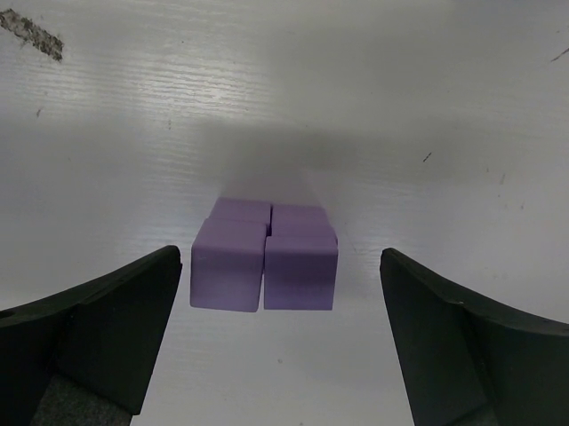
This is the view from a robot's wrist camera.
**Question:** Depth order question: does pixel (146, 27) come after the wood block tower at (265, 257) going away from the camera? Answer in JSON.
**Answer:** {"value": true}

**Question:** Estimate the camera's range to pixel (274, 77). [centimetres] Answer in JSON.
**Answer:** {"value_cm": 17.2}

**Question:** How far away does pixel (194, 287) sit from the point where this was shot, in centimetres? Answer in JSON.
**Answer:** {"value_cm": 14.3}

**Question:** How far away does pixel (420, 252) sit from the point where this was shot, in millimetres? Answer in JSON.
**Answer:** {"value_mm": 209}

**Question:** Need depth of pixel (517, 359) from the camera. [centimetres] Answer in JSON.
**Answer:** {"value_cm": 5.9}

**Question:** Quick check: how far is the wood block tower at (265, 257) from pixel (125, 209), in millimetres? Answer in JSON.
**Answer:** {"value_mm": 100}

